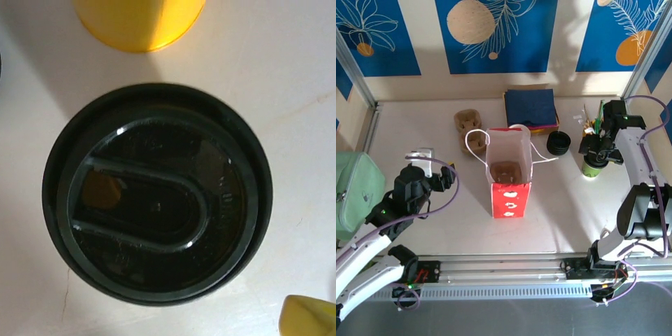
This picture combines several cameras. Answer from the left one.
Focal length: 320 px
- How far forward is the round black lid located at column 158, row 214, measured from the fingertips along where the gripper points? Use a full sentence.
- Depth-wise, along the approach, the round black lid located at column 158, row 214 lies in front of the fingers by 3.2 cm.
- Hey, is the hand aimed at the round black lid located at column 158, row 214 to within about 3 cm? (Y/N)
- Y.
